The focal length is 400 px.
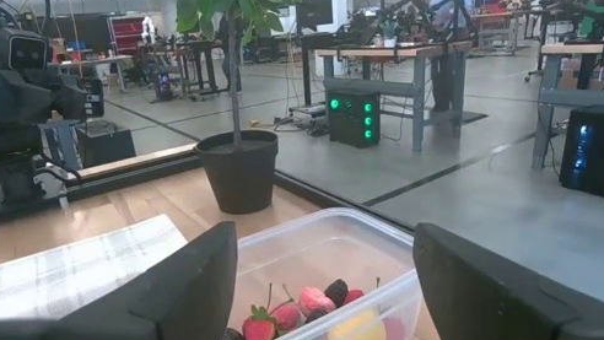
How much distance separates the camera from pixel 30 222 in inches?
23.74

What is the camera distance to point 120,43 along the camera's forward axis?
16.456ft

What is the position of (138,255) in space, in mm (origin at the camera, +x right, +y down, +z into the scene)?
(-188, 98, 439)

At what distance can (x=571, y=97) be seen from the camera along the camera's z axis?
3044 mm

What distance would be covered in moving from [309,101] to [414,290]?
4999 mm

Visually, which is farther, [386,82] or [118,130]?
[386,82]

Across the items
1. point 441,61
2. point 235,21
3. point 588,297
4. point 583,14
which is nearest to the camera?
point 588,297

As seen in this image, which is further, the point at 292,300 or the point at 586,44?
the point at 586,44

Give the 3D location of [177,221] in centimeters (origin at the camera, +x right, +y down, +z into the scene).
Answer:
(-18.5, 7.6, 57.4)

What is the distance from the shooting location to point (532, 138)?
13.158ft

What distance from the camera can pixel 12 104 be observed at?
0.46m

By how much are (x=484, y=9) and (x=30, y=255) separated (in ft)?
19.07

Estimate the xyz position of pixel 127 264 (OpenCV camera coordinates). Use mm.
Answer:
(-194, 104, 423)

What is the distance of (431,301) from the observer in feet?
0.30

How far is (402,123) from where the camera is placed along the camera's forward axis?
447.4 cm

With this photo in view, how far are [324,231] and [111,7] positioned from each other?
17.878 ft

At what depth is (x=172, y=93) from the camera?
563.7 cm

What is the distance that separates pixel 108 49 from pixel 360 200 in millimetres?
3928

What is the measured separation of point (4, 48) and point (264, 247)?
45.9 cm

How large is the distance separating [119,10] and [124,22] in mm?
150

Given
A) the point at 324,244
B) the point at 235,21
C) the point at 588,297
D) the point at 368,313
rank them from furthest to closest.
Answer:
1. the point at 235,21
2. the point at 324,244
3. the point at 368,313
4. the point at 588,297

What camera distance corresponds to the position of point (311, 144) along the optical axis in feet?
13.95
